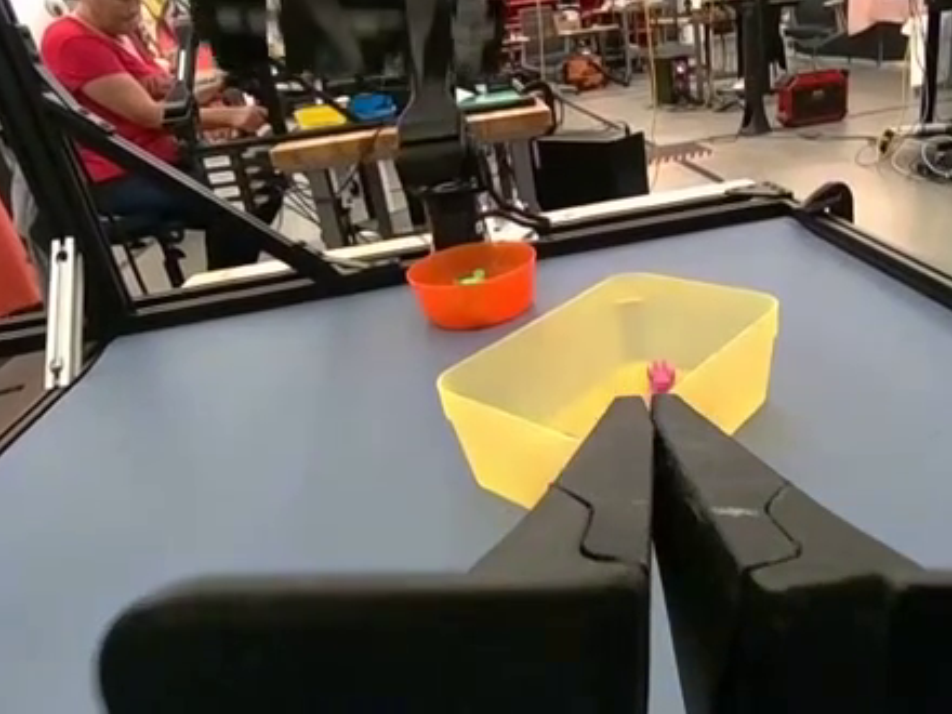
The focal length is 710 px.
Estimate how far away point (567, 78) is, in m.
5.397
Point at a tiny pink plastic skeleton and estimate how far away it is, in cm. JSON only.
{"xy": [658, 371], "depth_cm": 47.7}
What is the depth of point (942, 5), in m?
3.515
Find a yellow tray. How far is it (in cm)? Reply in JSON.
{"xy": [529, 392], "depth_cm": 44.8}
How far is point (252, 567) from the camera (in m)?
0.362
